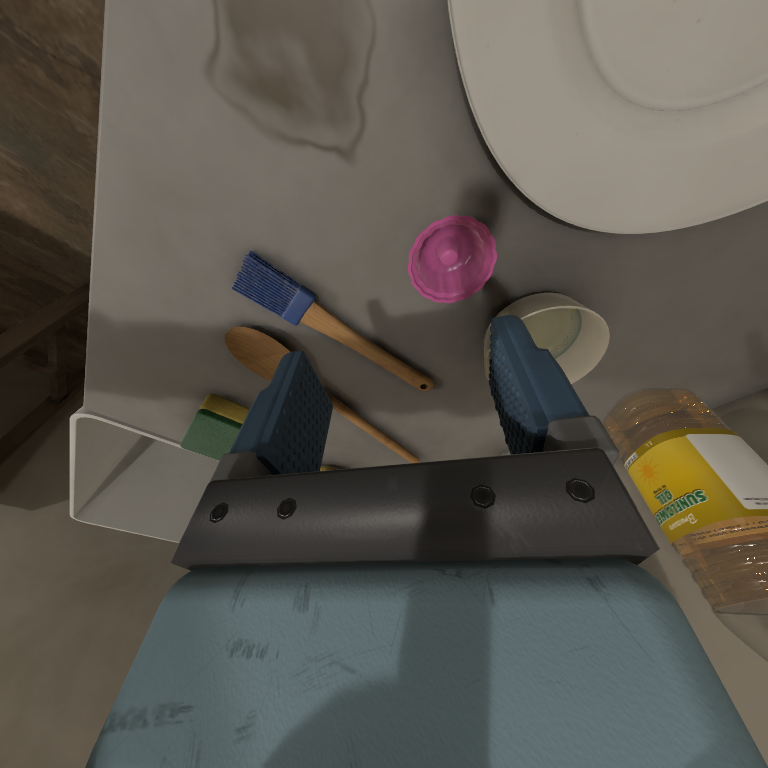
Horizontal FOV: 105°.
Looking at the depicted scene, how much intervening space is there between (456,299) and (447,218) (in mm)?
56

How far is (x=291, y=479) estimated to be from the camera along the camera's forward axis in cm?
7.2

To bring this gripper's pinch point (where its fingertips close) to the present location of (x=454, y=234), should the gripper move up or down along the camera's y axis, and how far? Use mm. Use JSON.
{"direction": "up", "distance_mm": 101}

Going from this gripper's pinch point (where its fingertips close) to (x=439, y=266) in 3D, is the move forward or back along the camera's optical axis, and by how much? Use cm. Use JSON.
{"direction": "forward", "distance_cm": 9.6}

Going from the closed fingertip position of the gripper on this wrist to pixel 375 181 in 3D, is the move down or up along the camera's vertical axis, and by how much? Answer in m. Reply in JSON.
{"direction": "up", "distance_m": 0.125}

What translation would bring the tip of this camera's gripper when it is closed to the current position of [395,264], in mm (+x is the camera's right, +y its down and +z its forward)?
(2, -87, 98)

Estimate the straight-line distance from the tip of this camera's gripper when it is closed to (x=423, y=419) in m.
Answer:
0.24

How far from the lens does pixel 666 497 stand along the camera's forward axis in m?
0.26

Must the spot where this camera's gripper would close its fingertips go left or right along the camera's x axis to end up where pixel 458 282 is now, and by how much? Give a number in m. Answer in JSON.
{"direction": "right", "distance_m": 0.049}

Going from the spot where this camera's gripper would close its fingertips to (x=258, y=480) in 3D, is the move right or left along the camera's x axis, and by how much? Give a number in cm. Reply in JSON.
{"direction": "left", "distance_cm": 3.9}

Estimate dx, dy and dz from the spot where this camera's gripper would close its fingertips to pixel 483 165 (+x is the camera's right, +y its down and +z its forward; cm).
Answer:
(5.5, -13.0, 5.1)

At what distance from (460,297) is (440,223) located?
2.14 inches

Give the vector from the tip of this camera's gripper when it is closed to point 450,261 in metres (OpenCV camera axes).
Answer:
(0.040, -0.080, 0.076)

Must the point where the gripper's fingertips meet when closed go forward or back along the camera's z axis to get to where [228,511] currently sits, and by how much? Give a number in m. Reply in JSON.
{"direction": "back", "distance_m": 0.061}

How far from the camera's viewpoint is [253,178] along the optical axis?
192 mm

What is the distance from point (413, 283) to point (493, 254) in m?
0.06

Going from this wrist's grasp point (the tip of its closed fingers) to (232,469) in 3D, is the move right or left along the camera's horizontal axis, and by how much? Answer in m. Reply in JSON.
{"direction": "left", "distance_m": 0.052}

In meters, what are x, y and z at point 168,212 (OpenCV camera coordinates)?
(-0.154, -0.123, 0.209)

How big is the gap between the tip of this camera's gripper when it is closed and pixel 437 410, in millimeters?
231

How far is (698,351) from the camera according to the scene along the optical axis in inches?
10.85
